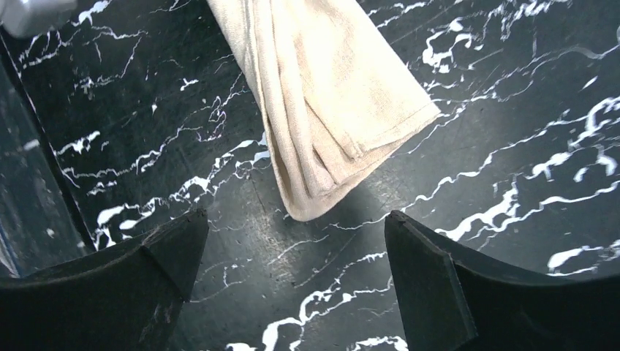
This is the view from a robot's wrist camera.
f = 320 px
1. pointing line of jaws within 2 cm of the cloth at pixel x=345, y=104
Nope.
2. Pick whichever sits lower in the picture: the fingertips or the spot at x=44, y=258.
The spot at x=44, y=258.
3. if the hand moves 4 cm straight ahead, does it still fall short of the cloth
Yep.
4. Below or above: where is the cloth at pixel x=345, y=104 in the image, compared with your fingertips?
Above.
